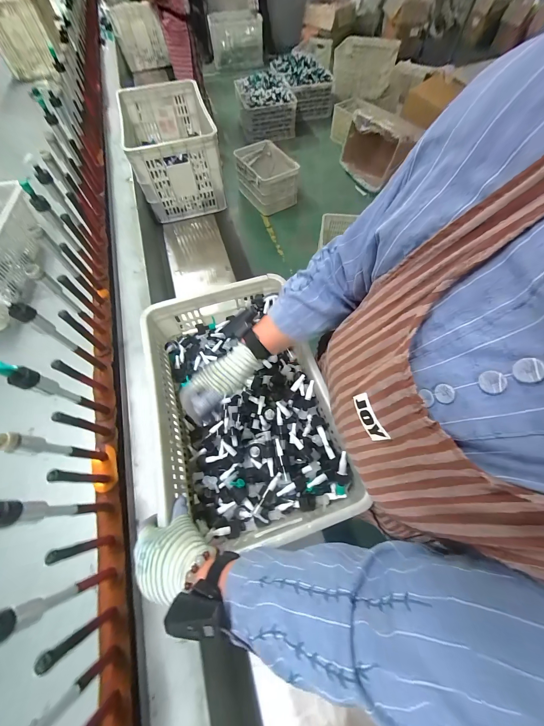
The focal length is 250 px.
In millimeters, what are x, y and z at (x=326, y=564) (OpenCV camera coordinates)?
(59, 219, 269)

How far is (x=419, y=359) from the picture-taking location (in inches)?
8.45

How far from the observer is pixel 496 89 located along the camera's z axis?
16.1 cm

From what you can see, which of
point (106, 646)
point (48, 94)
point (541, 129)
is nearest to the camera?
point (541, 129)

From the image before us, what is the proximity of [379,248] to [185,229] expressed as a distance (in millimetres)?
1052

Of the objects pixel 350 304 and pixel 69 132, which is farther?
pixel 69 132

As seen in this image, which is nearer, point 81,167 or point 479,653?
point 479,653

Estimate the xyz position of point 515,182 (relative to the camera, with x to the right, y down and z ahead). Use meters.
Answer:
(0.147, -0.109, 0.156)

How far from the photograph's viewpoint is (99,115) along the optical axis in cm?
110.2

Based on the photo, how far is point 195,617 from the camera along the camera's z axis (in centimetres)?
26.1

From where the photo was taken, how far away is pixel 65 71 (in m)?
0.91

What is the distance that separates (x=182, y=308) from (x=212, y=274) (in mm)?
451

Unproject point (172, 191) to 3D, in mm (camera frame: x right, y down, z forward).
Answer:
(-417, -715, 1058)

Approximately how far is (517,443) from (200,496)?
0.54 m

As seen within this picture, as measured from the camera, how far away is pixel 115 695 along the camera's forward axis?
1.168 feet

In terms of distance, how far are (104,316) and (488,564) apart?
0.82m

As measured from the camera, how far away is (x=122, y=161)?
1032 mm

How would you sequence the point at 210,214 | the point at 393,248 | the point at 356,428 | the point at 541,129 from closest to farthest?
1. the point at 541,129
2. the point at 393,248
3. the point at 356,428
4. the point at 210,214

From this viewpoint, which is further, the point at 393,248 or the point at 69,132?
the point at 69,132

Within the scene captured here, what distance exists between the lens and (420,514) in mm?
213

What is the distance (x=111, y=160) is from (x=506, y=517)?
1524 millimetres

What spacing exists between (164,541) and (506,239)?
0.49 m

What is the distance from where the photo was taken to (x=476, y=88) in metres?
0.17
